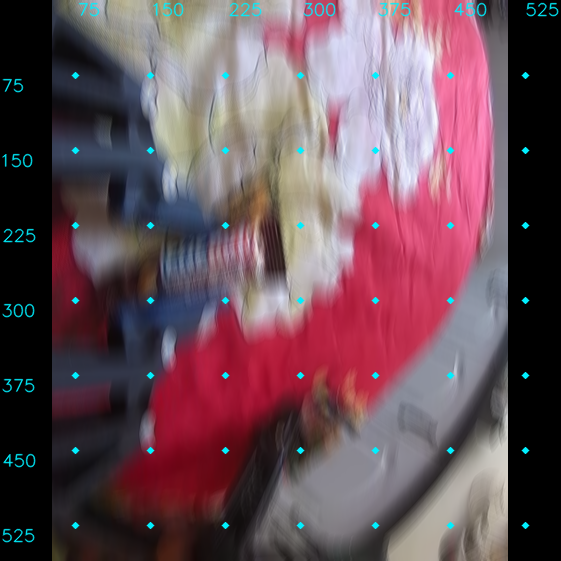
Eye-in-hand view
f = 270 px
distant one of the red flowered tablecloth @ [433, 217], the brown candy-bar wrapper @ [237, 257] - The red flowered tablecloth.
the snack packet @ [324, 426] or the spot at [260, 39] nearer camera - The spot at [260, 39].
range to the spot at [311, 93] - 0.12 meters.
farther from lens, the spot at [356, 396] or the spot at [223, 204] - The spot at [356, 396].
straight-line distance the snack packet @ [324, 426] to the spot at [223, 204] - 0.18 meters.
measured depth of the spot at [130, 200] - 0.07 meters.
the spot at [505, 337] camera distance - 0.72 meters.
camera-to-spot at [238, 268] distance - 0.11 meters.
